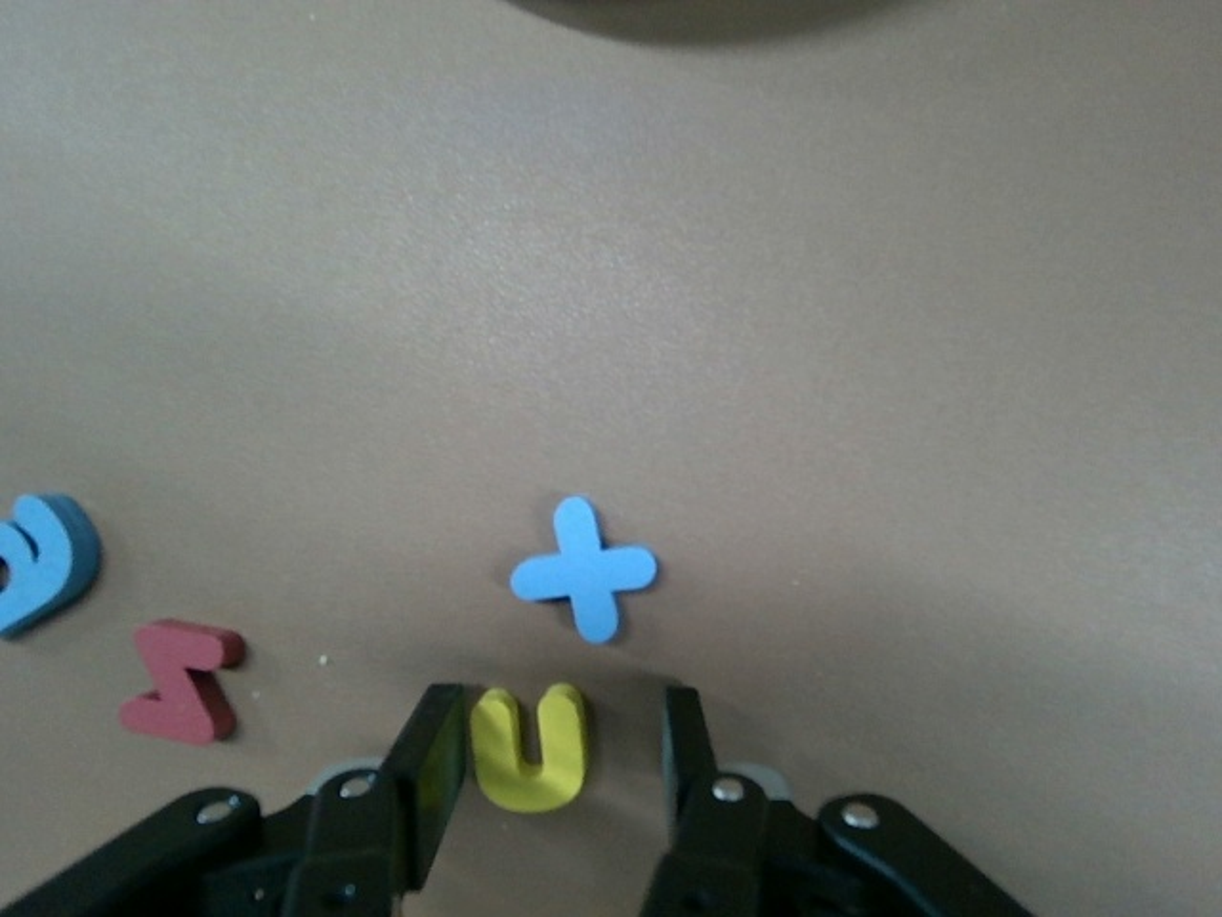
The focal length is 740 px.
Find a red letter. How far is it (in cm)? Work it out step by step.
Location: (182, 677)
Edges: (174, 739), (194, 623)
Apparent span = sqrt((194 - 174)^2 + (739 - 623)^2) = 118 px
Physical span ≈ 2.5 cm
Distance from the camera = focal length * physical span / apparent span = 740 * 2.5 / 118 = 15.7 cm
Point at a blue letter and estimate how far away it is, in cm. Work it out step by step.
Location: (42, 558)
Edges: (50, 495), (50, 614)
Apparent span = 614 - 495 = 119 px
Physical span ≈ 2.6 cm
Distance from the camera = focal length * physical span / apparent span = 740 * 2.6 / 119 = 16.2 cm
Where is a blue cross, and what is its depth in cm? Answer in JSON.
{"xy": [583, 566], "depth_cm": 15.2}
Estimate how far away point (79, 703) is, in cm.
16.8
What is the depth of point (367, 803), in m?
0.113
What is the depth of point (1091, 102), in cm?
15.2
